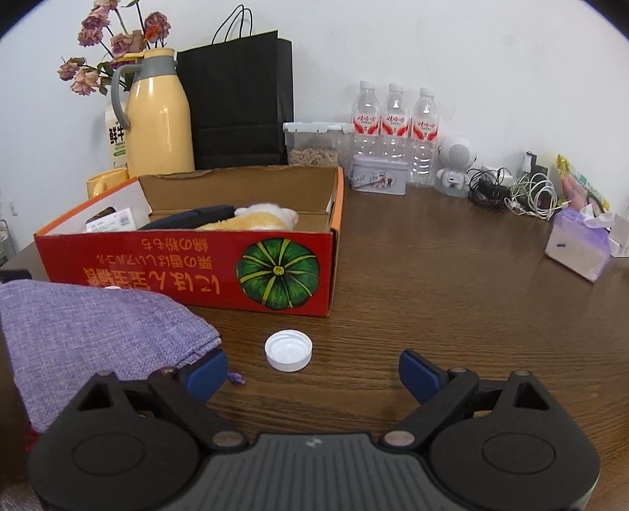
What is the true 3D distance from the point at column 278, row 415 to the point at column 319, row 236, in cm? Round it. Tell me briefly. approx 11 centimeters
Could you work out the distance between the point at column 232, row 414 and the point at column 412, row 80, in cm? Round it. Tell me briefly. Roughly 68 centimeters.
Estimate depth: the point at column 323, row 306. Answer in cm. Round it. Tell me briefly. 22 centimeters from the camera.
